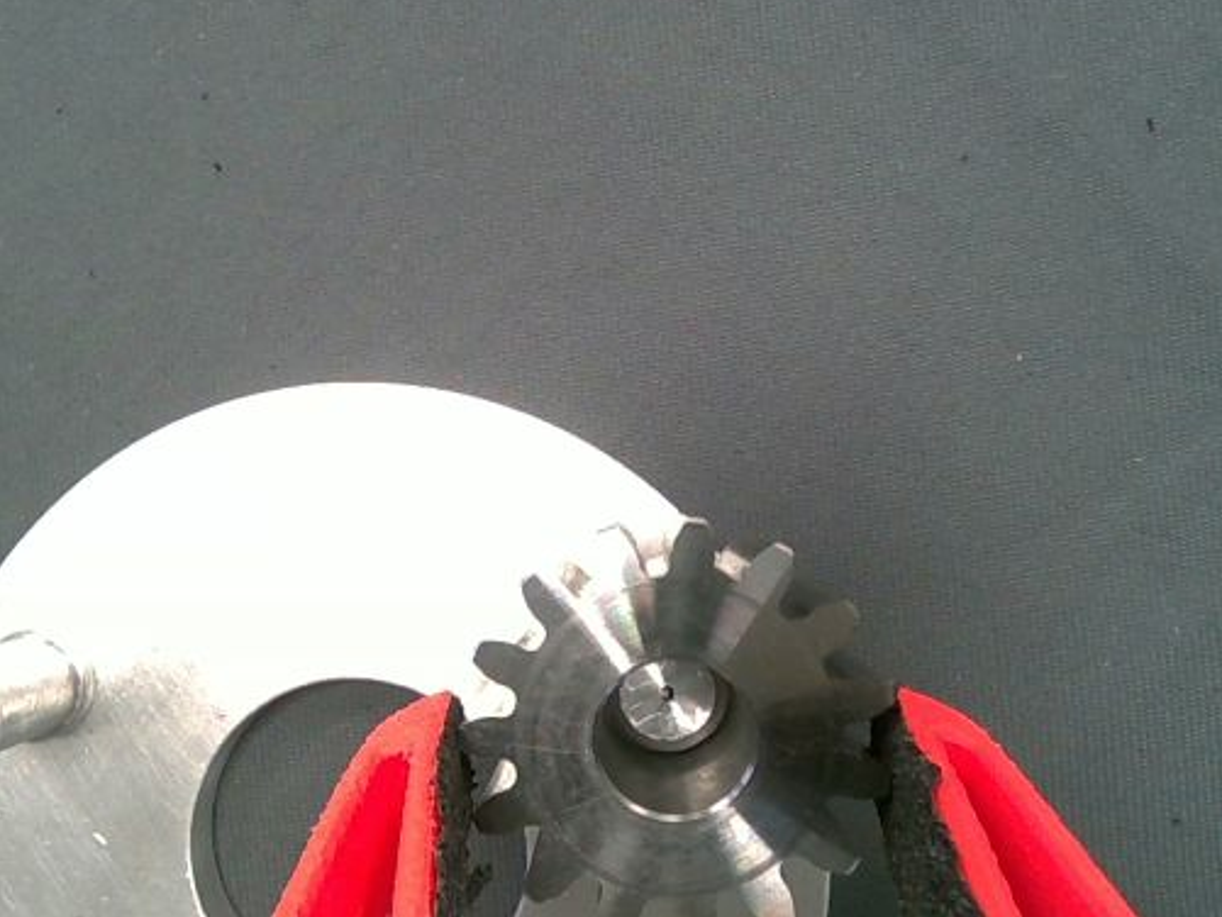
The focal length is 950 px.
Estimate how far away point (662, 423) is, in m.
0.14
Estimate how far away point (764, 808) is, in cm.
8.7
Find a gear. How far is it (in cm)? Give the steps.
Pixel: (674, 757)
Opposite edges: (664, 898), (694, 519)
Apparent size = sqrt((694 - 664)^2 + (898 - 519)^2) = 380 px
Real size: about 3.6 cm
Distance = focal length * real size / apparent size = 950 * 3.6 / 380 = 9.0 cm
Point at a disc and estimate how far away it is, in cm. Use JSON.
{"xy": [323, 532], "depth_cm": 13.5}
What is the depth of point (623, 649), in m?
0.09
